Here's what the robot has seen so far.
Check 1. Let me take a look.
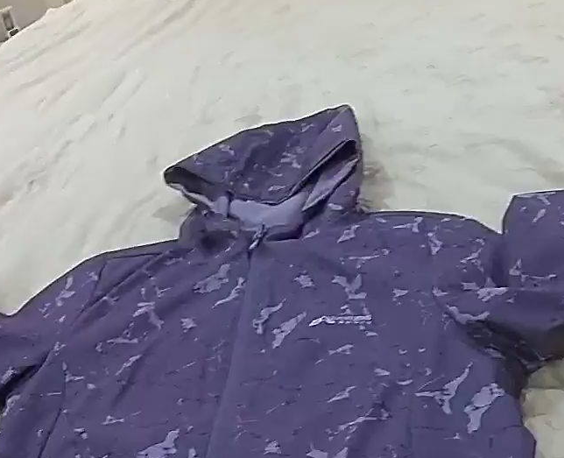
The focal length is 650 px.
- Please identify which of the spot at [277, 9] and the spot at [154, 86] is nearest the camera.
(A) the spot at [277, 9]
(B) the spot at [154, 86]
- (B) the spot at [154, 86]
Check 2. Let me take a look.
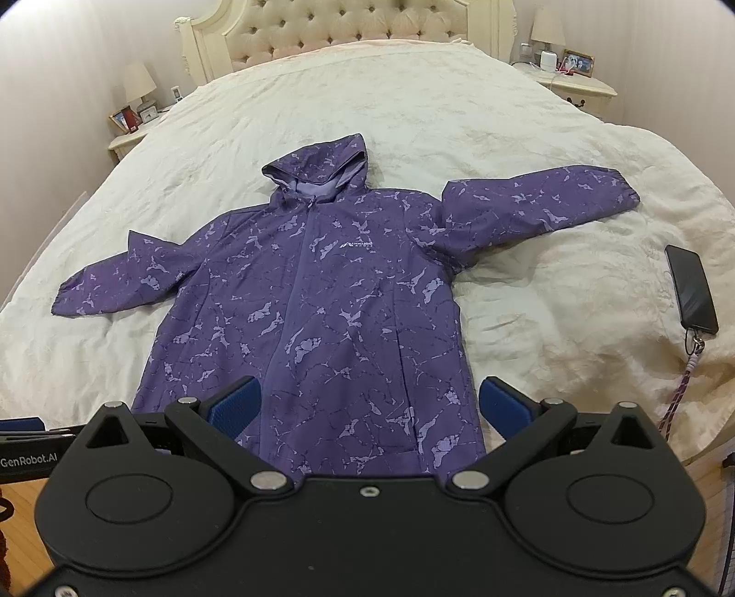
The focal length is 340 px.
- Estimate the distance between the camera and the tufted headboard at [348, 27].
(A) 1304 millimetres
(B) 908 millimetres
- (A) 1304 millimetres
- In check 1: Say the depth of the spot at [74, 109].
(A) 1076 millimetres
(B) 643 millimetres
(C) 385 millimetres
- (A) 1076 millimetres
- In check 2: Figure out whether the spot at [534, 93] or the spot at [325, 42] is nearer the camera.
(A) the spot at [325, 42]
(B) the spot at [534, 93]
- (B) the spot at [534, 93]
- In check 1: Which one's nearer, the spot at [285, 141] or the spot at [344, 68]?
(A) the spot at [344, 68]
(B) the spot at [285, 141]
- (B) the spot at [285, 141]
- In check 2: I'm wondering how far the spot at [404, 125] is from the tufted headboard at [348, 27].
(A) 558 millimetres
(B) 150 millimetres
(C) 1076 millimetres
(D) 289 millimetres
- (C) 1076 millimetres
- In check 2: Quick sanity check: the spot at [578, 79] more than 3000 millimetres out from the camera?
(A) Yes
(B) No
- (B) No
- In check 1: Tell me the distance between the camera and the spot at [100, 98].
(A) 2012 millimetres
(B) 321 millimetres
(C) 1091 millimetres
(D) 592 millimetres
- (C) 1091 millimetres
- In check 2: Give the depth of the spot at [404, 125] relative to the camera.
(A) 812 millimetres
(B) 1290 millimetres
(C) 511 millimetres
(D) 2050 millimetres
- (A) 812 millimetres
